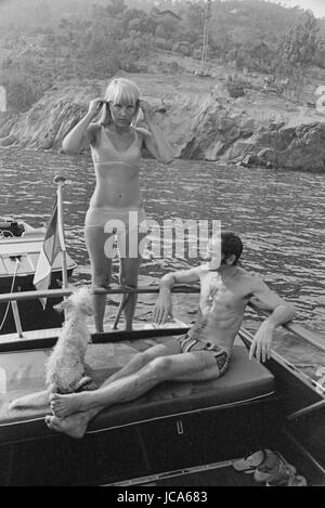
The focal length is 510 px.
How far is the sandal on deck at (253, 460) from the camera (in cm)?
475.0
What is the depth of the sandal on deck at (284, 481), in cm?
450.4
